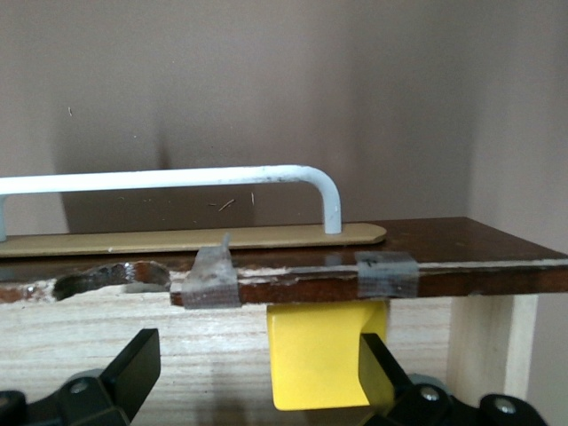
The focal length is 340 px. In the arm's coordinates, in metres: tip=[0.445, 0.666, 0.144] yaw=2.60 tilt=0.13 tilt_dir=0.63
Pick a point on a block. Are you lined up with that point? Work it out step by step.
Block: at (319, 355)
Spot straight below the gripper: (263, 339)
Gap right in the picture ~ 0.026 m
Gap up in the picture ~ 0.000 m
Picture right, in the arm's axes = (cos(yaw), sin(yaw)) = (cos(2.60), sin(2.60)) = (-0.857, 0.516)
Picture up, in the arm's axes = (-sin(yaw), cos(yaw)) = (-0.516, -0.857)
Move = gap right * picture right + gap up * picture up = 0.026 * (-0.857, 0.516) + 0.000 * (-0.516, -0.857) = (-0.022, 0.013) m
New position = tip + move = (0.445, 0.666) + (-0.022, 0.013) = (0.423, 0.679) m
Length of the move = sqrt((-0.022)**2 + 0.013**2) = 0.026 m
Lined up (within 0.02 m)? 0.026 >= 0.02, so no
